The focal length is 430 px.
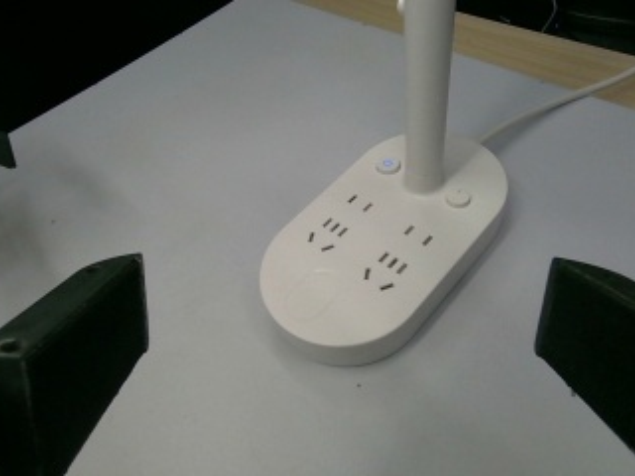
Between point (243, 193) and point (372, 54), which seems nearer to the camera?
point (243, 193)

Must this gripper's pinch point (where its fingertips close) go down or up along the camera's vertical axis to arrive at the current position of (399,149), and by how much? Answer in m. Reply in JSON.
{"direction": "up", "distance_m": 0.067}

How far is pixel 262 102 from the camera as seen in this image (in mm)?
414

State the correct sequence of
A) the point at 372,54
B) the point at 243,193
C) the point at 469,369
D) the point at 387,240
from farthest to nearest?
the point at 372,54 > the point at 243,193 > the point at 387,240 > the point at 469,369

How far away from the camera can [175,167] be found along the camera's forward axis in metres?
0.379

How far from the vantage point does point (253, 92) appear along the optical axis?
16.84 inches

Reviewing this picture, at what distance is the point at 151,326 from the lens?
0.934ft

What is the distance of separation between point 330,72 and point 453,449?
0.343 meters

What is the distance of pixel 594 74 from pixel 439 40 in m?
0.262

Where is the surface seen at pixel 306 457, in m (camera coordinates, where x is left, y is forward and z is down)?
(0.006, 0.221, 0.113)

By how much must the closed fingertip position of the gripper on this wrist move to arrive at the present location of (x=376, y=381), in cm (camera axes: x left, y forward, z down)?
(-2.8, 12.6, 7.2)

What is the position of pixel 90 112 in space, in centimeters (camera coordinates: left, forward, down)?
(25.1, 46.2, -13.9)

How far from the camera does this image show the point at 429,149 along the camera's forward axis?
0.803 ft

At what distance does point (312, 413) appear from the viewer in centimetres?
23.4

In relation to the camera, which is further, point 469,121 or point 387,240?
point 469,121

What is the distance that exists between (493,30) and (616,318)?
451 millimetres

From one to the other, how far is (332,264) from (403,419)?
0.296 feet

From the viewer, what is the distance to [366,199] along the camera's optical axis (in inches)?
10.92

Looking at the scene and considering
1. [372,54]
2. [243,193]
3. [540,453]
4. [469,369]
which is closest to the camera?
[540,453]

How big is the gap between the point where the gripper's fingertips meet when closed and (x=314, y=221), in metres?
0.162

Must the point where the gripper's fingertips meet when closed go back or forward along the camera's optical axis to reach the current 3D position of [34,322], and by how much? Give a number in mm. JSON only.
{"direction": "back", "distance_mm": 49}

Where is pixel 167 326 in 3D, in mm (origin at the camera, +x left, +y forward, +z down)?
(100, 282, 59)

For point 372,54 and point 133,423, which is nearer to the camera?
point 133,423

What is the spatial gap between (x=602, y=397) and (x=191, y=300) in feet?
0.829

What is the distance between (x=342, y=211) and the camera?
27.5 cm

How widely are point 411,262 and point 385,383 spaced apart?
0.222 ft

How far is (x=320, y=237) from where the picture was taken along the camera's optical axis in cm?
26.5
